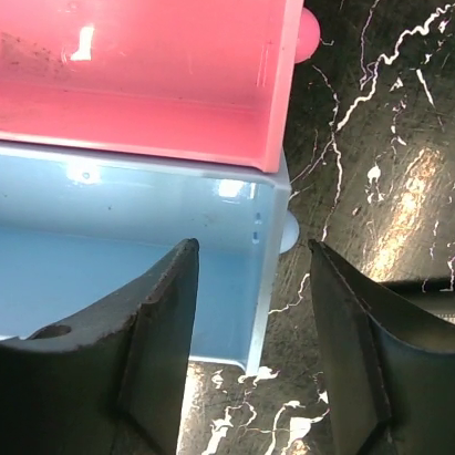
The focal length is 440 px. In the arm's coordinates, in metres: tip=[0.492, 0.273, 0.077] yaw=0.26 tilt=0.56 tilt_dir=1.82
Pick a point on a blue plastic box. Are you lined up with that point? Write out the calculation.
Blue plastic box: at (17, 234)
Spot straight below the gripper: (251, 250)
Error right in the picture ≈ -0.113 m
Error up in the picture ≈ -0.017 m (measured in the arm's xy plane; from this camera angle, the point appears above the landing spot)
Picture right, in the arm's axes = (cos(yaw), sin(yaw)) = (cos(0.26), sin(0.26)) = (0.966, 0.257)
Picture up, in the arm's axes = (-sin(yaw), cos(yaw)) = (-0.257, 0.966)
Move = error right × picture right + error up × picture up = -0.113 × (0.966, 0.257) + (-0.017) × (-0.257, 0.966) = (-0.105, -0.045) m
New position = tip + move = (0.492, 0.273) + (-0.105, -0.045) = (0.387, 0.228) m
Length of the move = √((-0.105)² + (-0.045)²) = 0.114 m
Lined up (within 0.02 m)? 0.114 ≥ 0.02, so no
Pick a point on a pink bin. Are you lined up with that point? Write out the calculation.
Pink bin: at (143, 39)
Spot straight below the gripper: (251, 250)
Error right in the picture ≈ -0.044 m
Error up in the picture ≈ 0.071 m
Picture right, in the arm's axes = (cos(yaw), sin(yaw)) = (cos(0.26), sin(0.26)) = (0.966, 0.257)
Picture up, in the arm's axes = (-sin(yaw), cos(yaw)) = (-0.257, 0.966)
Move = error right × picture right + error up × picture up = -0.044 × (0.966, 0.257) + 0.071 × (-0.257, 0.966) = (-0.061, 0.057) m
New position = tip + move = (0.492, 0.273) + (-0.061, 0.057) = (0.431, 0.330) m
Length of the move = √((-0.061)² + 0.057²) = 0.083 m
Lined up (within 0.02 m)? 0.083 ≥ 0.02, so no
